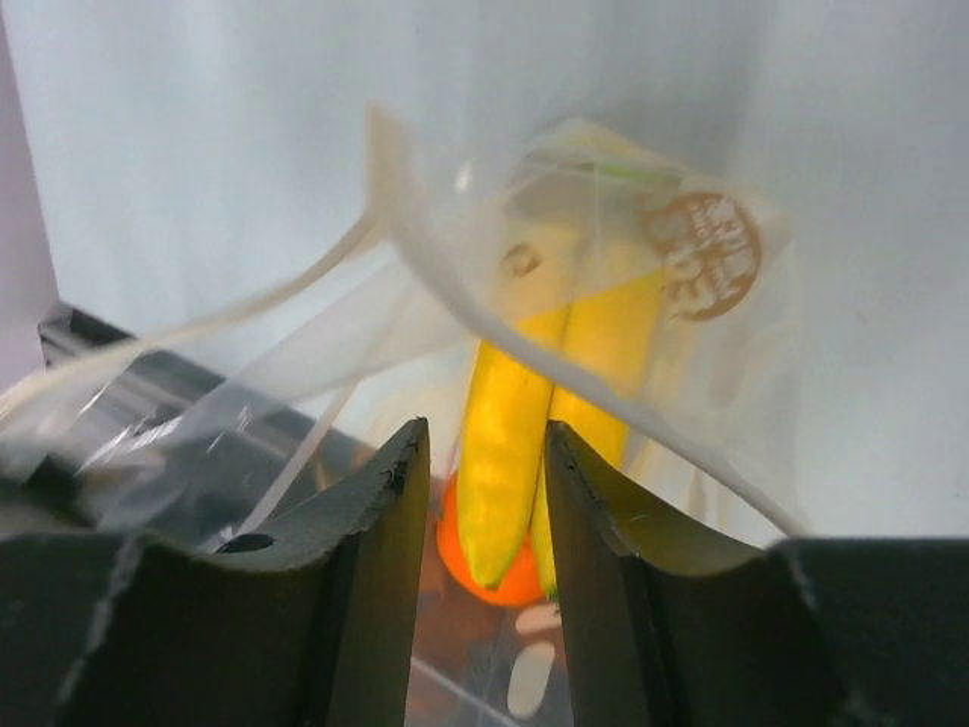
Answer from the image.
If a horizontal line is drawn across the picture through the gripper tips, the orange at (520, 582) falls below it.
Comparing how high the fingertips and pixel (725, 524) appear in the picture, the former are higher.
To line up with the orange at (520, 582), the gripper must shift right.
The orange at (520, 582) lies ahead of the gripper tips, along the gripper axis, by 0.5 inches.
